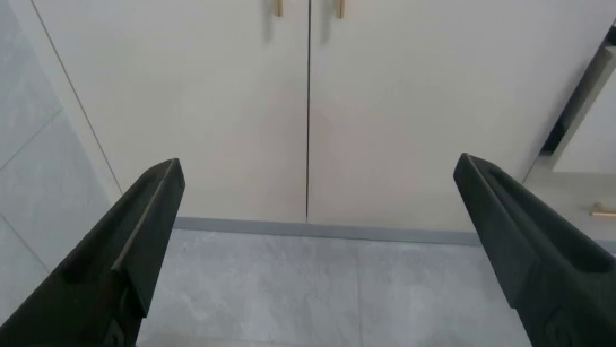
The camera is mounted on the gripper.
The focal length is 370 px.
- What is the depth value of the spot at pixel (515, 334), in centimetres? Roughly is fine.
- Approximately 77 cm.
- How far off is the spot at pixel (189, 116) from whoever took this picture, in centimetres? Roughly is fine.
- Approximately 64 cm.
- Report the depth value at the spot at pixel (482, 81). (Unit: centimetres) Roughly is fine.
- Approximately 57 cm.
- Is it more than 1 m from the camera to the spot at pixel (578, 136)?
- No.
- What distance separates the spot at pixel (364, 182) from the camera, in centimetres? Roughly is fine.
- Approximately 73 cm.
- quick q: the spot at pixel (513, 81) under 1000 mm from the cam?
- Yes.
